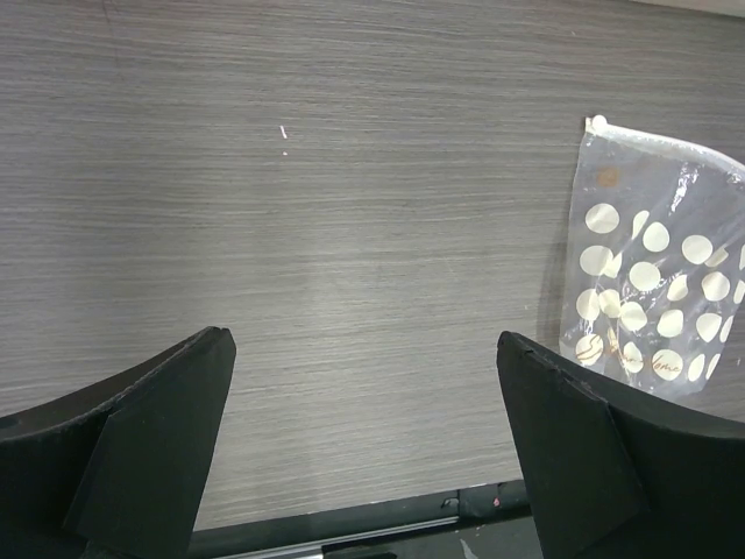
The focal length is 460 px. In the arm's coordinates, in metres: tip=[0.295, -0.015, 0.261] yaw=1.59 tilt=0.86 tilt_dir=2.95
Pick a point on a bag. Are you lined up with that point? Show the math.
Bag: at (655, 288)
Spot straight below the gripper: (299, 292)
Offset right in the image ≈ 0.342 m
Offset up in the image ≈ -0.001 m
Image right, in the arm's axes = (cos(yaw), sin(yaw)) = (cos(1.59), sin(1.59)) = (-0.019, 1.000)
Image up, in the arm's axes = (-sin(yaw), cos(yaw)) = (-1.000, -0.019)
Move = offset right × image right + offset up × image up = 0.342 × (-0.019, 1.000) + (-0.001) × (-1.000, -0.019) = (-0.005, 0.342) m
Goal = tip + move = (0.295, -0.015) + (-0.005, 0.342) = (0.290, 0.327) m
Length of the move = √((-0.005)² + 0.342²) = 0.342 m
Lined up (within 0.02 m)? 0.342 ≥ 0.02, so no
